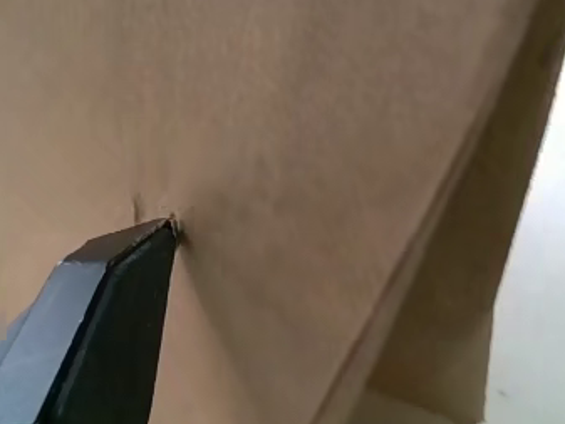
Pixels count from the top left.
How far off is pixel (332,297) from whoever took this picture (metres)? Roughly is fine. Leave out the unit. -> 0.08
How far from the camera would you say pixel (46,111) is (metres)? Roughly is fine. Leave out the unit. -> 0.13
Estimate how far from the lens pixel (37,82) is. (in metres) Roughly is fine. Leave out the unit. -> 0.13
